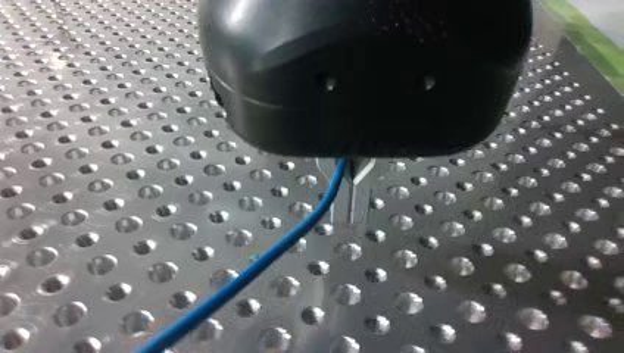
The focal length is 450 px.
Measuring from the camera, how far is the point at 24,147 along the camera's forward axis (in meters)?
0.20

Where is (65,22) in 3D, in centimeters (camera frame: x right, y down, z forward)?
(-18.3, -12.2, 32.6)

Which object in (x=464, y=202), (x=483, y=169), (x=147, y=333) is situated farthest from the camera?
(x=483, y=169)

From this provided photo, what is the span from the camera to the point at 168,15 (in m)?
0.36

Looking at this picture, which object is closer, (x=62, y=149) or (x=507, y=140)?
(x=62, y=149)

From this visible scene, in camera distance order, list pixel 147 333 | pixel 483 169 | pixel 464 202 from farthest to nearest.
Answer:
1. pixel 483 169
2. pixel 464 202
3. pixel 147 333

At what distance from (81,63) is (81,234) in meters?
0.16

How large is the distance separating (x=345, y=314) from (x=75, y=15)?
1.070ft

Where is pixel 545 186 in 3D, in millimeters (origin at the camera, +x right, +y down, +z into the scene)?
(104, -2, 205)

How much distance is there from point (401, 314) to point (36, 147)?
170mm

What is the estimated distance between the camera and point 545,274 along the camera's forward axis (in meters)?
0.16

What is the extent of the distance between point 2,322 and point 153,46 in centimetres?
22.3

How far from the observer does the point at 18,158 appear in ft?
0.62

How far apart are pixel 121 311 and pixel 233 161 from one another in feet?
0.28

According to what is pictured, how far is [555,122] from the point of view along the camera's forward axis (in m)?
0.26

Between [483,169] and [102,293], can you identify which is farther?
[483,169]

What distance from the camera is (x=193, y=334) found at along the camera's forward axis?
0.13 metres

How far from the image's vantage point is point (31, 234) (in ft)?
0.51

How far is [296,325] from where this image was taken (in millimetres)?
134

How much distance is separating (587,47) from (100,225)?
1.328 feet

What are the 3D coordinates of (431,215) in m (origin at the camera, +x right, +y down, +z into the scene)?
(0.046, 0.010, 0.181)

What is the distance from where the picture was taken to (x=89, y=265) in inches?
5.73

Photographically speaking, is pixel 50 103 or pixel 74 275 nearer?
pixel 74 275
